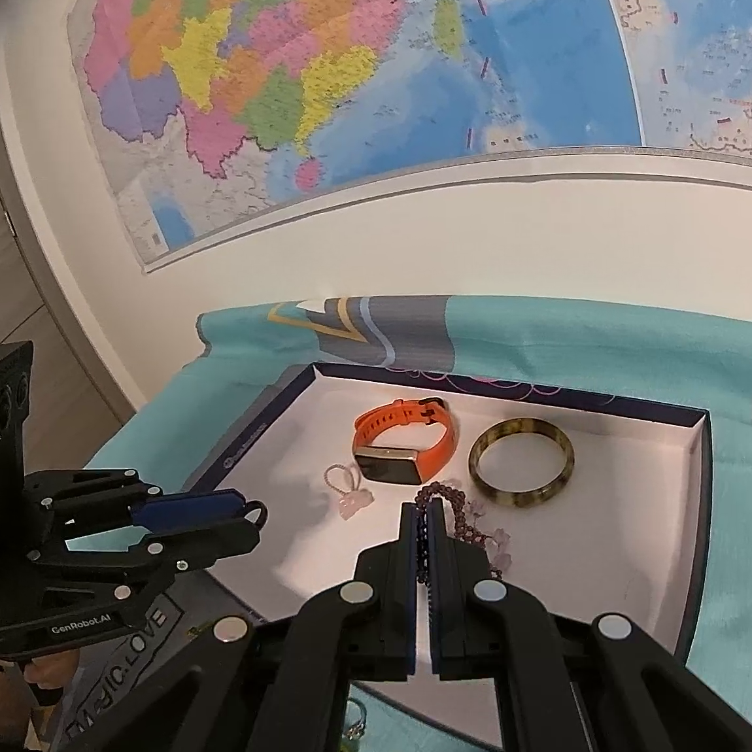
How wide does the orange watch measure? 2.7 in
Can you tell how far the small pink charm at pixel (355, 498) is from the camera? 9.6 in
